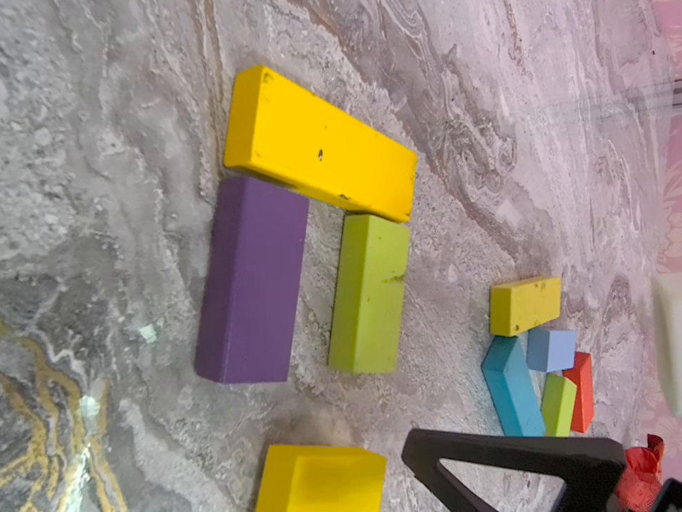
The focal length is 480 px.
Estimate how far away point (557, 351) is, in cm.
35.7
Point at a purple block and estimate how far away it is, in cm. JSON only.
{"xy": [251, 298], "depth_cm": 15.1}
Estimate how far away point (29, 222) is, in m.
0.119
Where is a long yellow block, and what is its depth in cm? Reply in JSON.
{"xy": [293, 138], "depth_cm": 15.9}
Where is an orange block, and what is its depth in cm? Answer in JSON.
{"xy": [581, 375], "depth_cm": 40.5}
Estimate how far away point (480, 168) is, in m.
0.287
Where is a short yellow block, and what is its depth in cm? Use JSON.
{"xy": [321, 487], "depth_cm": 17.4}
